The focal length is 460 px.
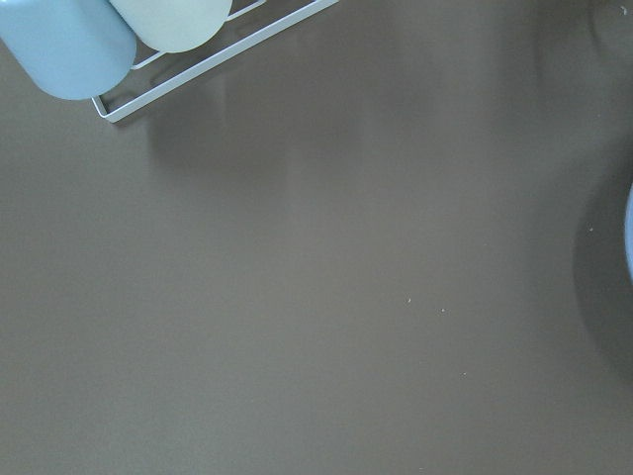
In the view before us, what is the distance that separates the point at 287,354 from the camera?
37.7cm

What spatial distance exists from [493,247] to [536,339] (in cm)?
7.8

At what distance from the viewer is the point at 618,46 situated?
1.191 feet

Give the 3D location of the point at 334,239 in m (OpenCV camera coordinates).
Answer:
(0.015, 0.000, 0.378)

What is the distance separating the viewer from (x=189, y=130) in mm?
395

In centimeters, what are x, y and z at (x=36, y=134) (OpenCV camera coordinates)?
(-25.0, -9.4, 40.8)

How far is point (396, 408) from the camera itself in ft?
1.200

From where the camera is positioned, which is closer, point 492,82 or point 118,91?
point 492,82

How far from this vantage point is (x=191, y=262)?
38.9cm

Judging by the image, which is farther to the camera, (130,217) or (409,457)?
(130,217)

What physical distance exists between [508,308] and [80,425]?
14.47 inches

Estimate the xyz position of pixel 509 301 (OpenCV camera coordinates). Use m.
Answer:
(0.151, 0.048, 0.361)

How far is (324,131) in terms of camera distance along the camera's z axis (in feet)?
1.258

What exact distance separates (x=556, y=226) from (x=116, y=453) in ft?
1.329

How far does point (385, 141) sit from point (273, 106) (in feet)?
0.324

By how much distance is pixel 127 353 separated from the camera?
38.9 centimetres

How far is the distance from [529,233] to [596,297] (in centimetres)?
7.0

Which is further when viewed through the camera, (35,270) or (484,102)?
(35,270)

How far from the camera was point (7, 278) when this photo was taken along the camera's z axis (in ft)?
1.323

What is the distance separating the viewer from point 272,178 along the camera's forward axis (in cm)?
38.6

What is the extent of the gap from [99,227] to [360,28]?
0.280 m
